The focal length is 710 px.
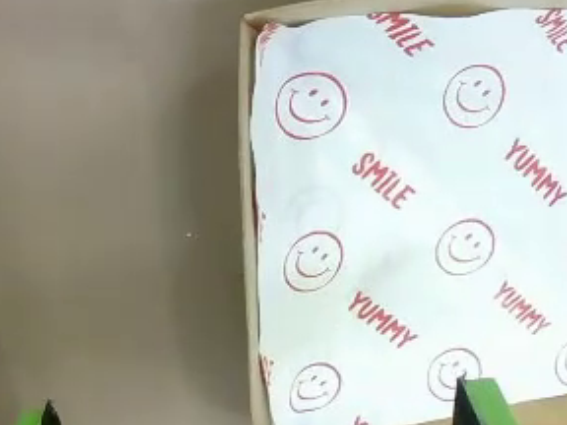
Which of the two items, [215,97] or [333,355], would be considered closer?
[215,97]

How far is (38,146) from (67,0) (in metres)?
0.038

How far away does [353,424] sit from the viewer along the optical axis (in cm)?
21.8

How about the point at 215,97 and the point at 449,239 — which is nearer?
the point at 215,97

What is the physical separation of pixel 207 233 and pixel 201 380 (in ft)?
0.156

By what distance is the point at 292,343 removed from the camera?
0.204 m

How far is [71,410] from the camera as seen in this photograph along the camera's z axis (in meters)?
0.202

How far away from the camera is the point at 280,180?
18.4 cm

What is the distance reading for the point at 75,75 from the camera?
0.167 metres

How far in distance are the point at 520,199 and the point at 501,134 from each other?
0.021 meters

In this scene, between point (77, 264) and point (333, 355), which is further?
point (333, 355)

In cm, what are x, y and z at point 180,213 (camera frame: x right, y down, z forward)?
(-2.7, 0.0, 18.4)

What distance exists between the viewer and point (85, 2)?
0.160 metres

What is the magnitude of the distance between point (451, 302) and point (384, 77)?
7.2 cm

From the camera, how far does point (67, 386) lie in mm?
199

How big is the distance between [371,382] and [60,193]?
0.108m

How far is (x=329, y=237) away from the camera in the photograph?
0.193 meters

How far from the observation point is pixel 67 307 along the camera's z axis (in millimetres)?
190

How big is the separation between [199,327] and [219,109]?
6.3 centimetres

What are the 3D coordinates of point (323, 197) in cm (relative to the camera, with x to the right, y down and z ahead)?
(1.1, -0.4, 18.8)

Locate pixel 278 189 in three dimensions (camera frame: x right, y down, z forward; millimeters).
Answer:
(-1, -6, 185)
